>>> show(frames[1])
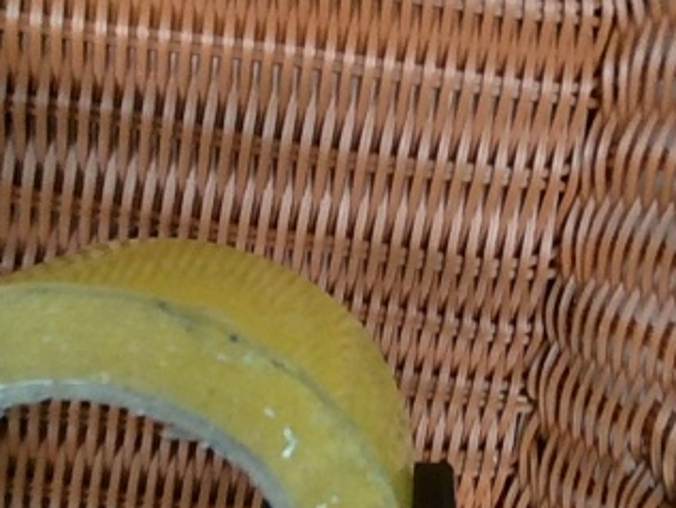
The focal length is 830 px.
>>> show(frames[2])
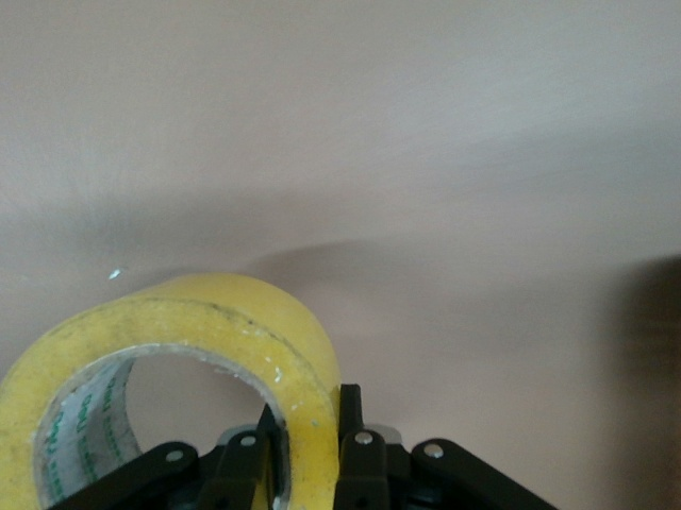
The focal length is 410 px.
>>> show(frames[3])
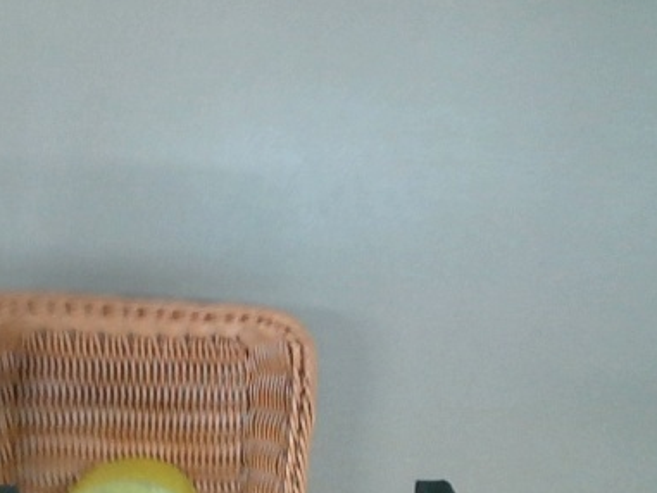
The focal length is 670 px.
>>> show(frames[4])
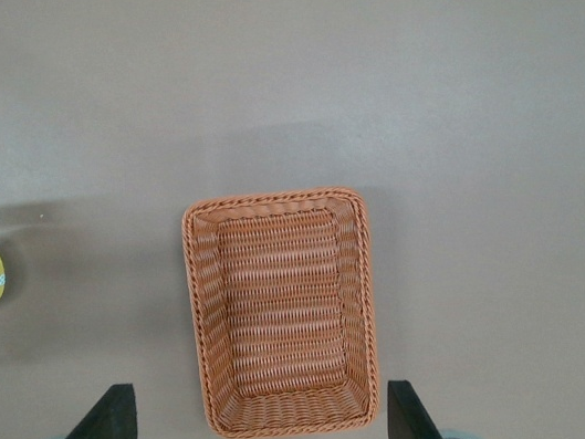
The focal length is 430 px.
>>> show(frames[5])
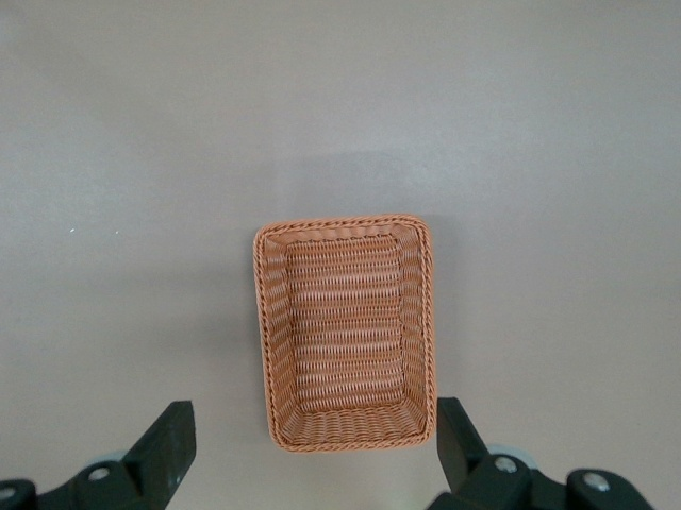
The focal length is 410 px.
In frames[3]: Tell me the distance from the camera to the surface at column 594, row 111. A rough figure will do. around 52 cm
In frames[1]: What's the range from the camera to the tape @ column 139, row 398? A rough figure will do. around 12 cm
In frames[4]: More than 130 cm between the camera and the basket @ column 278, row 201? no
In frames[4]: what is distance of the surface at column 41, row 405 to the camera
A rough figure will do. around 64 cm
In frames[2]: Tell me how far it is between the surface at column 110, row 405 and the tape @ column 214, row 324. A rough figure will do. around 8 cm
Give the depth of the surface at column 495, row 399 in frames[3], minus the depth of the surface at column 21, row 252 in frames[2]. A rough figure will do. 32 cm
